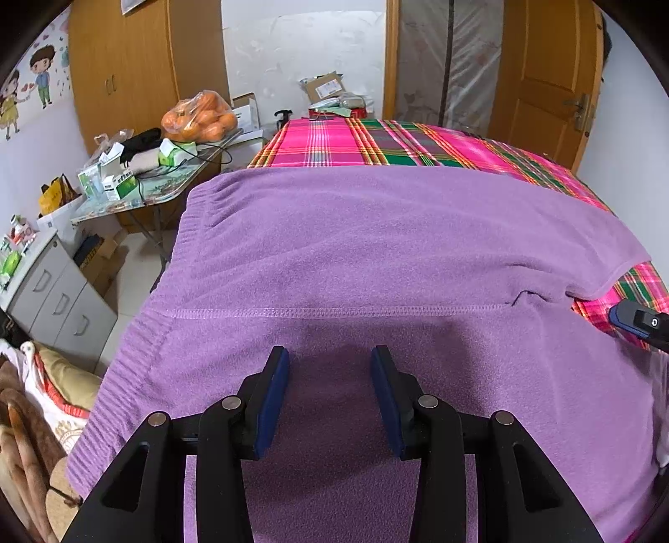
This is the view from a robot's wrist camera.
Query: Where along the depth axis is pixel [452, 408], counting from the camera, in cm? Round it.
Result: Looks like 7 centimeters.
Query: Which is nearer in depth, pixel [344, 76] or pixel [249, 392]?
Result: Going with pixel [249, 392].
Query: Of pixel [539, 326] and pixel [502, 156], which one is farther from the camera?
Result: The more distant is pixel [502, 156].
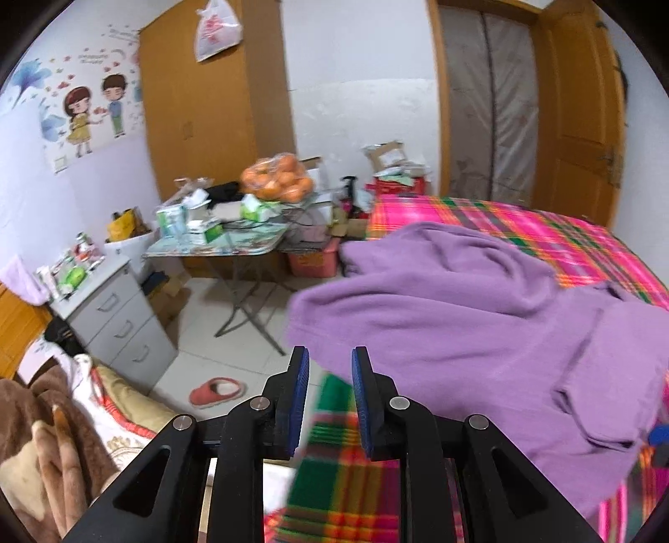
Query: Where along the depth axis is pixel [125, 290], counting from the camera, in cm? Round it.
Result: Looks like 83 centimeters.
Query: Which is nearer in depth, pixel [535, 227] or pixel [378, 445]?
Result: Going with pixel [378, 445].
